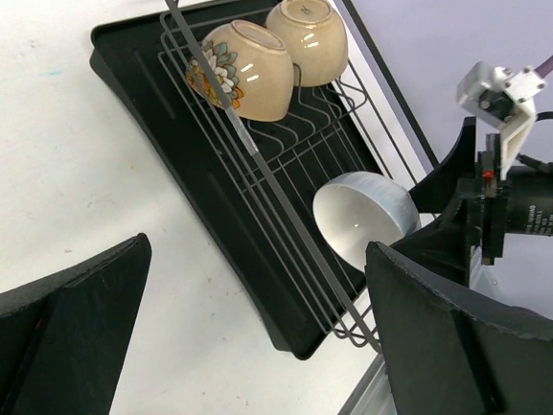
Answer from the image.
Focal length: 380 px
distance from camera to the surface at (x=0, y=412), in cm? 7.2 centimeters
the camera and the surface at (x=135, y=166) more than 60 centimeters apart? nope
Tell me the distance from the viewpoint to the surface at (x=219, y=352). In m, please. 0.414 meters
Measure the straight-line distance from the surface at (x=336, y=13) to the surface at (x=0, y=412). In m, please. 0.459 meters
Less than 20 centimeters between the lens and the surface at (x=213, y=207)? nope
